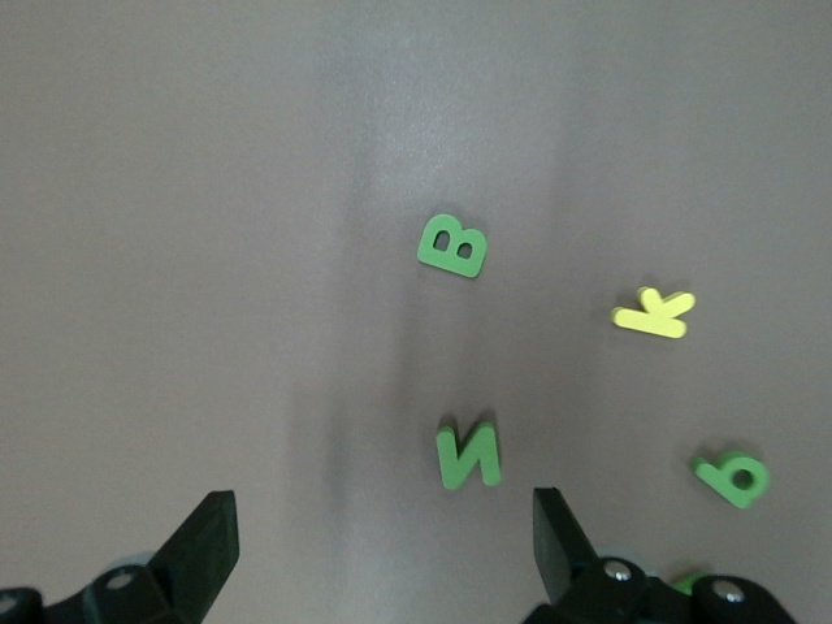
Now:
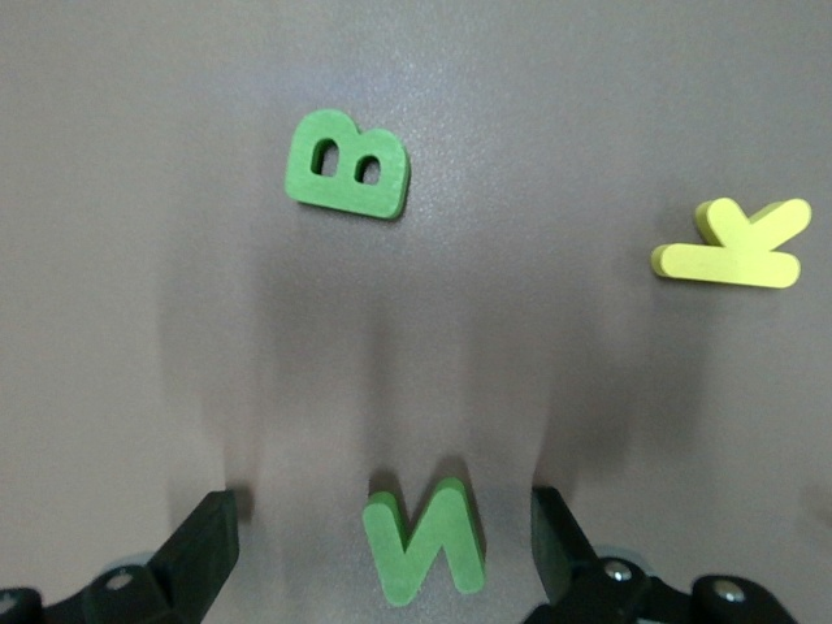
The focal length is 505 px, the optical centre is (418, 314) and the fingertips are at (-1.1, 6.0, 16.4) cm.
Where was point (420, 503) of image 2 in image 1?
[467, 434]
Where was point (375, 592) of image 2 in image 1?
[437, 481]
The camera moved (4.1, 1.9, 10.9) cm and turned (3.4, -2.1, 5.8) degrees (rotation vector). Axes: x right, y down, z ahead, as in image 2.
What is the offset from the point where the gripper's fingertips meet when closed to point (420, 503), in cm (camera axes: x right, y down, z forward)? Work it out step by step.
Same point in image 1: (467, 434)
Lens distortion: small
Corrected for the turn = (467, 434) rotated by (-3.4, 2.1, -5.8) degrees = (500, 460)
Parallax in x = 500 − 420 = 80 px
Pixels from centre = 500 − 418 = 82 px
Depth = (focal length × move right − pixels from centre × move ahead) ÷ parallax = (505 × 4.1 − 82 × 10.9) ÷ 80 = (2070.5 − 893.8) ÷ 80 = 1176.7 ÷ 80 = 14.7 cm
Right of the camera = (x − centre x) × depth ÷ focal length = (420 − 418) × 14.7 ÷ 505 = 0.1 cm
Down from the camera = (y − centre y) × depth ÷ focal length = (503 − 314) × 14.7 ÷ 505 = 5.5 cm
Offset = (right, down, depth) − fingertips = (0.1, 5.5, 14.7) − (-1.1, 6.0, 16.4) = (1.2, -0.5, -1.7) cm
Would closing now pinch that exact spot? yes
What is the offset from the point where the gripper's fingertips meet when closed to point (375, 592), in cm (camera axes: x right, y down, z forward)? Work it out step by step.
Same point in image 1: (437, 481)
Lens distortion: small
Corrected for the turn = (437, 481) rotated by (-3.4, 2.1, -5.8) degrees = (475, 512)
Parallax in x = 475 − 375 = 100 px
Pixels from centre = 475 − 418 = 57 px
Depth = (focal length × move right − pixels from centre × move ahead) ÷ parallax = (505 × 4.1 − 57 × 10.9) ÷ 100 = (2070.5 − 621.3) ÷ 100 = 1449.2 ÷ 100 = 14.5 cm
Right of the camera = (x − centre x) × depth ÷ focal length = (375 − 418) × 14.5 ÷ 505 = -1.2 cm
Down from the camera = (y − centre y) × depth ÷ focal length = (592 − 314) × 14.5 ÷ 505 = 8.0 cm
Offset = (right, down, depth) − fingertips = (-1.2, 8.0, 14.5) − (-1.1, 6.0, 16.4) = (-0.1, 2.0, -1.9) cm
Would closing now pinch that exact spot? no
